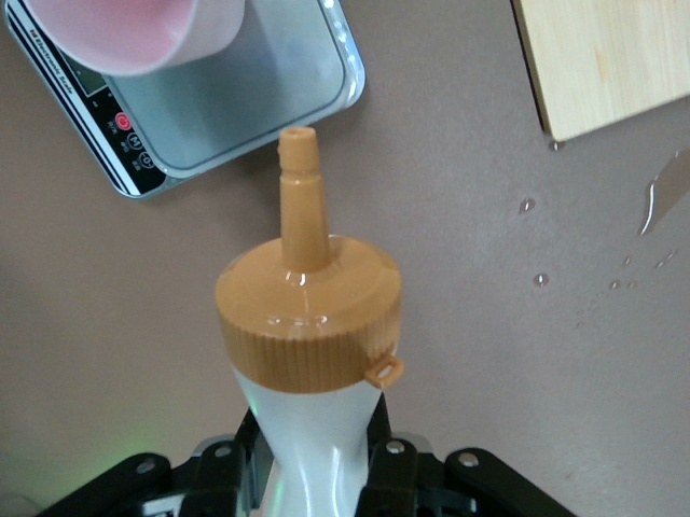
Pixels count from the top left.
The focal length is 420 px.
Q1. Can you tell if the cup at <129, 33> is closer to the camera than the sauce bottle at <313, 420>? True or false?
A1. False.

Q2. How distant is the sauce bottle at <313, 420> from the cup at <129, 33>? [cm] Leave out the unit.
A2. 17.8

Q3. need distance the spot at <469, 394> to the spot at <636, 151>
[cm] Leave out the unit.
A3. 23.7

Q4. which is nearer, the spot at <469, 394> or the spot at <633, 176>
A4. spot at <633, 176>

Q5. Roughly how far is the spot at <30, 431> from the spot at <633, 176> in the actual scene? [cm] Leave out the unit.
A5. 64.9

